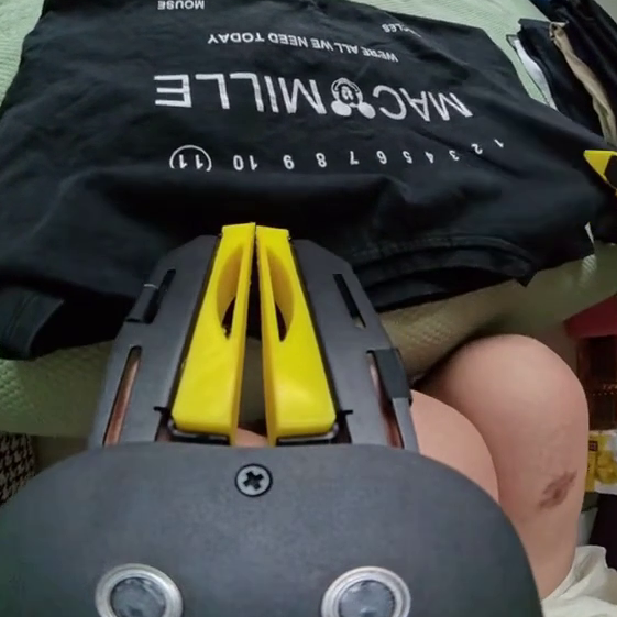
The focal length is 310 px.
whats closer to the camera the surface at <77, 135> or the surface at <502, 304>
The surface at <77, 135>.

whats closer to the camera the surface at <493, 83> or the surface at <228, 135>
The surface at <228, 135>.

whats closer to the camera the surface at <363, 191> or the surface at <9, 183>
The surface at <9, 183>.

